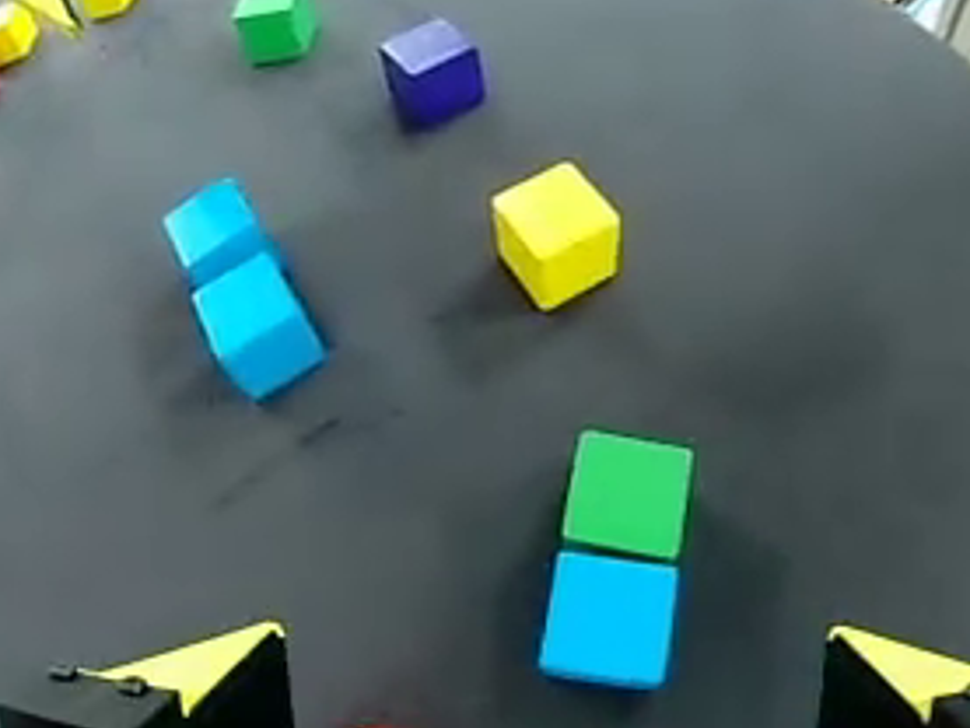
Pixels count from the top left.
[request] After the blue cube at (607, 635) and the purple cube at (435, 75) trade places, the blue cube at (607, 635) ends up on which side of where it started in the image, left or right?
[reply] left
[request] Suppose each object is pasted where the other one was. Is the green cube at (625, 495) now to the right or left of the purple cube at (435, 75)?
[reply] left
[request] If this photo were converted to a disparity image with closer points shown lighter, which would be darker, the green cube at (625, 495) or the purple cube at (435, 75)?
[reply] the purple cube
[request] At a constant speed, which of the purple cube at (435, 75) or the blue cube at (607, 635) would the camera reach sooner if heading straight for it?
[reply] the blue cube
